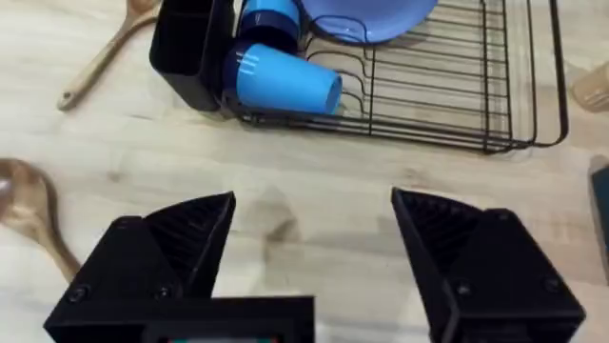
Find the depth of the spot at column 348, row 50.
I'd say 500 mm.

Which object lies further away from the lens, the spot at column 320, row 293 or the rack at column 428, row 106?
The rack at column 428, row 106 is the more distant one.

what depth is the spot at column 277, row 71 at
It's roughly 376 mm from the lens.

depth from camera for the spot at column 540, row 25
That's 536 mm.

